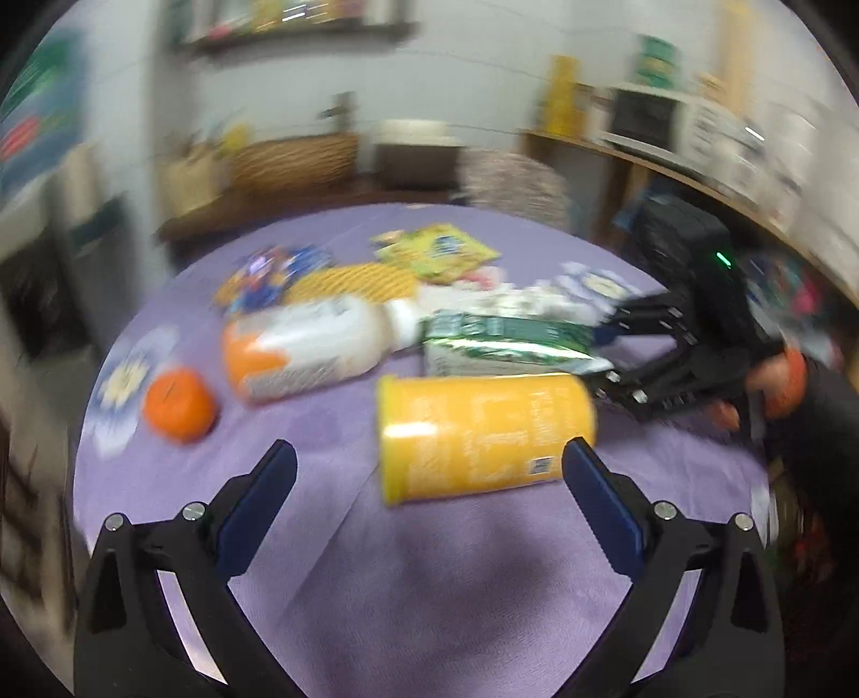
How wide is the yellow can from the gripper's point of view?
Answer:
Around 61 millimeters, I'd say.
